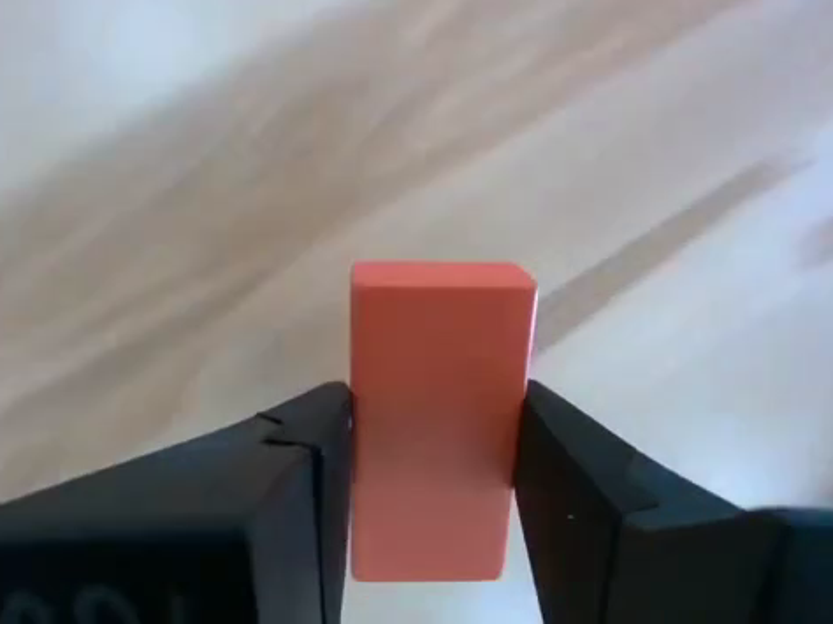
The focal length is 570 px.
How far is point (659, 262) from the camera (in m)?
0.156
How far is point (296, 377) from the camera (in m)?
0.143
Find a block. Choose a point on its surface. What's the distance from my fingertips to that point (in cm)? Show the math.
Where the fingertips would meet: pixel (427, 413), depth ≈ 11.0 cm
Block: pixel (441, 315), depth ≈ 9.3 cm
Forward = object depth - fingertip depth = 9.3 - 11.0 = -1.7 cm
Right of the fingertips ≈ 0.1 cm
Down from the fingertips ≈ -1.9 cm
Straight-line distance = sqrt(forward^2 + right^2 + down^2) = sqrt((-1.7)^2 + 0.1^2 + (-1.9)^2) = 2.6 cm
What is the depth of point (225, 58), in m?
0.126
